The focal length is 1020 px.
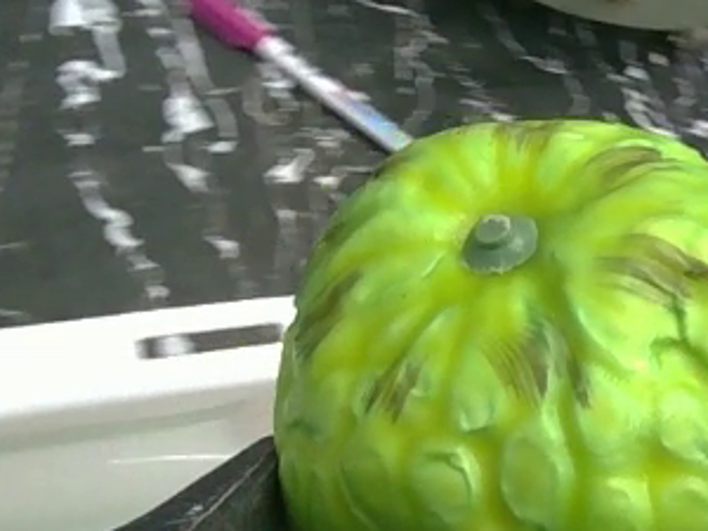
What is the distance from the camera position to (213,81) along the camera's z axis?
47.4 cm

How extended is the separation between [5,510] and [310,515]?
223 mm

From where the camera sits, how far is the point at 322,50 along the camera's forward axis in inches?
19.64

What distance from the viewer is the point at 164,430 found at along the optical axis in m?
0.282

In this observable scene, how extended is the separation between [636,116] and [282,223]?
8.35 inches

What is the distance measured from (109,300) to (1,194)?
5.7cm

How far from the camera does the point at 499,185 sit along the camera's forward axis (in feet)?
0.398

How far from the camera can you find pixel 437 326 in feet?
0.361

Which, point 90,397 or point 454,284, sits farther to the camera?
point 90,397

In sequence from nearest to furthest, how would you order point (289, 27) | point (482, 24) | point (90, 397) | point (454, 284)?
point (454, 284), point (90, 397), point (289, 27), point (482, 24)

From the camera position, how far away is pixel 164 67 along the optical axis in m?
0.471

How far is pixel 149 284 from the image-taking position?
1.408 ft

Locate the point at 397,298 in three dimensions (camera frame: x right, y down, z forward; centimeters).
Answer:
(0.5, 0.4, 11.5)

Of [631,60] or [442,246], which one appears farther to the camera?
[631,60]

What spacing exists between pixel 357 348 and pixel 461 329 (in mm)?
12

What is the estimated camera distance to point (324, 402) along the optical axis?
115 mm

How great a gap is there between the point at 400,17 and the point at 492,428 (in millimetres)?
441

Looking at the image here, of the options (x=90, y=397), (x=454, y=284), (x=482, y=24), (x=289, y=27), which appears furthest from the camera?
(x=482, y=24)

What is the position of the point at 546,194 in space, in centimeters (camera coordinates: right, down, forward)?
(2.3, -0.8, 11.8)

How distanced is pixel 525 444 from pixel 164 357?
17.8 centimetres

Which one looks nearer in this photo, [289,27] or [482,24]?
[289,27]

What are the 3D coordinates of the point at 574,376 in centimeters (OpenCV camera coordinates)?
(2.2, 1.1, 10.1)

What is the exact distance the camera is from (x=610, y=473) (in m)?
0.099
